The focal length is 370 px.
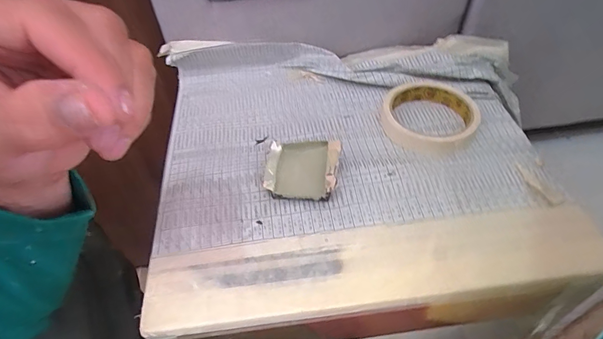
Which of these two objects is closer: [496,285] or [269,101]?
[496,285]

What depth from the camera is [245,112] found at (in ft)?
1.306

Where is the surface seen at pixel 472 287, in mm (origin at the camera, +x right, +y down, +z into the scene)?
(121, 84, 262)

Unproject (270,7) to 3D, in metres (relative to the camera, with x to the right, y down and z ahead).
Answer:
(-0.033, -0.175, 0.398)

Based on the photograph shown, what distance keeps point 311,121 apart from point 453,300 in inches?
8.34

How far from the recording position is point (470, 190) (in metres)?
0.311

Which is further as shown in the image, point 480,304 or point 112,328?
point 112,328

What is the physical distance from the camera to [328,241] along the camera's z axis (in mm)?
290

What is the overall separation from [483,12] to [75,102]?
45.6cm

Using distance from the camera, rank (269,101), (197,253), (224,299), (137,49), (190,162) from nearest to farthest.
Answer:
(137,49) → (224,299) → (197,253) → (190,162) → (269,101)

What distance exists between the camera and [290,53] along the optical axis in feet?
1.420

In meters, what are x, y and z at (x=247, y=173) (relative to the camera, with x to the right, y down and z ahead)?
(-0.049, 0.004, 0.337)

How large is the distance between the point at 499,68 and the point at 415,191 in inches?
9.21

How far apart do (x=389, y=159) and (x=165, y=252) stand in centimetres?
20.6

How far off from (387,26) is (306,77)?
111 mm

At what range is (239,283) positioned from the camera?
0.882 feet

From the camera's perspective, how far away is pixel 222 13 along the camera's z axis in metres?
0.397

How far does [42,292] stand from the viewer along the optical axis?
29.4cm

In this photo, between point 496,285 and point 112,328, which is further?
point 112,328

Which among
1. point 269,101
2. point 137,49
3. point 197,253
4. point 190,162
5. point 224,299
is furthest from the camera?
point 269,101

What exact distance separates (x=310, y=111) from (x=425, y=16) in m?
0.178

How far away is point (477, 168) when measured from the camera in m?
0.325

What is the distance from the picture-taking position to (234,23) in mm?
408
